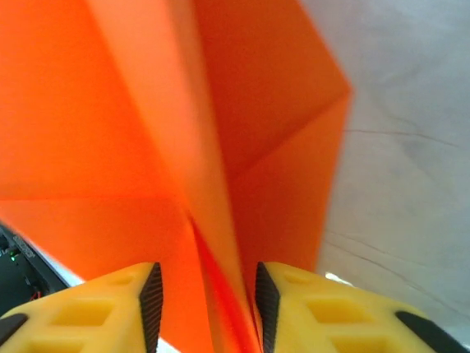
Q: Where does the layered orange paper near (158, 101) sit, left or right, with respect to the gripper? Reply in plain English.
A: Relative to the gripper, the layered orange paper near (158, 101) is on the left.
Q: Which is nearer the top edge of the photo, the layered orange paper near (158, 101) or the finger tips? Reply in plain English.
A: The layered orange paper near (158, 101) is closer to the top edge than the finger tips.
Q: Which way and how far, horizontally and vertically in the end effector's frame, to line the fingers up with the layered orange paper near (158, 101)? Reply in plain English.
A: The sideways and vertical offset from the gripper's axis to the layered orange paper near (158, 101) is 0.014 m to the left and 0.046 m up.
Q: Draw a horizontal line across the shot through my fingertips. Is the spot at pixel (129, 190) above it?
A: Yes.
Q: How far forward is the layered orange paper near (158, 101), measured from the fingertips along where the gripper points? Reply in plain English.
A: The approach-axis offset between the TCP and the layered orange paper near (158, 101) is 0.022 m.
